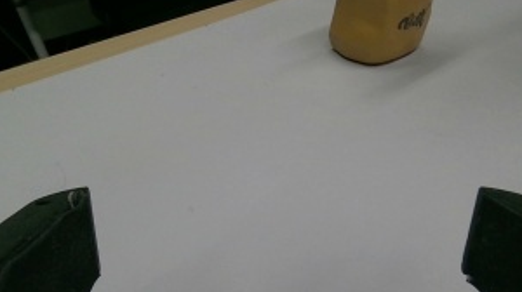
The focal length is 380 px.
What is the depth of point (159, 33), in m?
0.442
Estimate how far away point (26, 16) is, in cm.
133.8
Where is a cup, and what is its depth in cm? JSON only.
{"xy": [381, 25], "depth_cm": 29.6}
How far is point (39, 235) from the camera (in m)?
0.069
